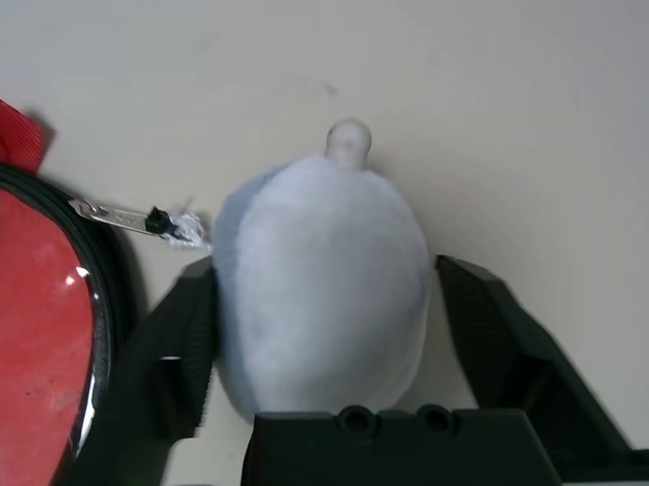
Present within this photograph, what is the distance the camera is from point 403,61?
190mm

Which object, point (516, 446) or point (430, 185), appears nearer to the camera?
point (516, 446)

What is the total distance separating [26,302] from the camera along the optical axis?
163 mm

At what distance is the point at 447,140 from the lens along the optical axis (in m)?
0.19

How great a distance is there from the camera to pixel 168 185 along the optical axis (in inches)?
6.92

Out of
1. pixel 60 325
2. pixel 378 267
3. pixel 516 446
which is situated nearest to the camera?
pixel 516 446

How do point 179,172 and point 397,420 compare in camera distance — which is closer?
point 397,420

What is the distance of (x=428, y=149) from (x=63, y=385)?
0.19 m

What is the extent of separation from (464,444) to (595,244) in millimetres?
165

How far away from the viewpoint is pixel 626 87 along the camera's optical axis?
7.76 inches

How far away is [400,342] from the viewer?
0.12 metres

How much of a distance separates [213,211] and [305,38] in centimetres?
9.3

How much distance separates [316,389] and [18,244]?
5.58 inches

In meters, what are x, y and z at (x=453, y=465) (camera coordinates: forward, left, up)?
(0.057, -0.020, -0.032)

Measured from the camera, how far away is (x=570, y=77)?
19.5 cm

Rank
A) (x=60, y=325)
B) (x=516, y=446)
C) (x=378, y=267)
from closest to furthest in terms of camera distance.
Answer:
(x=516, y=446)
(x=378, y=267)
(x=60, y=325)

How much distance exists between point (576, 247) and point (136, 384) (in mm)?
189

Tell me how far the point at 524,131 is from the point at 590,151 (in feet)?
0.11

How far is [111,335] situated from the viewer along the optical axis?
0.15 metres

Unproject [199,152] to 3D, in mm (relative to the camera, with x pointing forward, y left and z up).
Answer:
(179, 54, 41)

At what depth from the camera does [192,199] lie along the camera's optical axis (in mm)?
176

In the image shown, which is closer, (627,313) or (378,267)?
(378,267)

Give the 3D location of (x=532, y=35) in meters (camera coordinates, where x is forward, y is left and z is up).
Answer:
(0.197, -0.106, 0.103)
